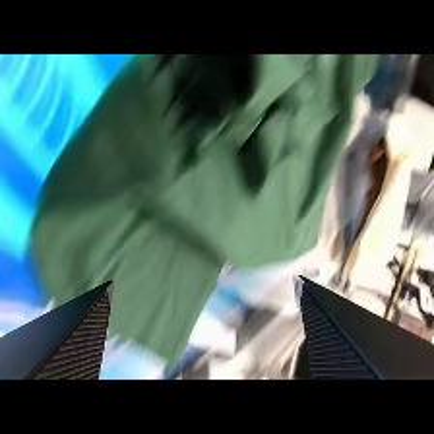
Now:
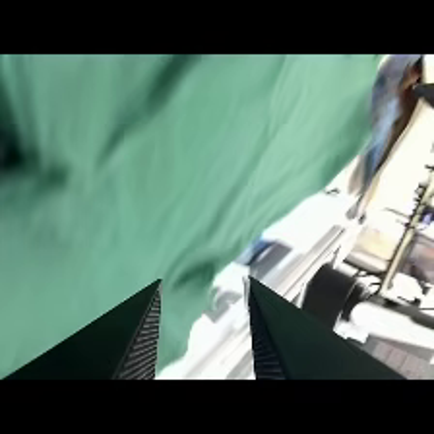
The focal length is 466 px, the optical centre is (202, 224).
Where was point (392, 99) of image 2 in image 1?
[362, 172]
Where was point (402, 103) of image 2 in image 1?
[371, 176]
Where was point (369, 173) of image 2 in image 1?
[348, 241]
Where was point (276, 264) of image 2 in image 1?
[269, 323]
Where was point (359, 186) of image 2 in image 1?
[340, 254]
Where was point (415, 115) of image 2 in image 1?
[384, 186]
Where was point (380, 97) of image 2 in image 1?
[352, 169]
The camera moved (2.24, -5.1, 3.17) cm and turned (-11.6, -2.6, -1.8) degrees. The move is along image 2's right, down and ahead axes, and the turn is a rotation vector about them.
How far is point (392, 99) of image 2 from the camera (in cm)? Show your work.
Same point in image 1: (362, 172)
Lens distortion: small
Without the rotation = (362, 172) rotated by (11.6, 2.6, 1.8) degrees = (397, 77)
Disparity in y = 77 − 99 = -22 px
Pixels from centre = 77 − 224 = -147 px
Depth = (focal length × move down − pixels from centre × move ahead) / disparity = (466 × (-5.1) − (-147) × 3.17) / (-22) = (-2376.6 − (-465.99)) / (-22) = -1910.61 / (-22) = 86.8 cm
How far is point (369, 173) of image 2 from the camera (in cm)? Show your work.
Same point in image 1: (348, 241)
Lens distortion: small
Without the rotation = (348, 241) rotated by (11.6, 2.6, 1.8) degrees = (374, 151)
Disparity in y = 151 − 173 = -22 px
Pixels from centre = 151 − 224 = -73 px
Depth = (focal length × move down − pixels from centre × move ahead) / disparity = (466 × (-5.1) − (-73) × 3.17) / (-22) = (-2376.6 − (-231.41)) / (-22) = -2145.19 / (-22) = 97.5 cm
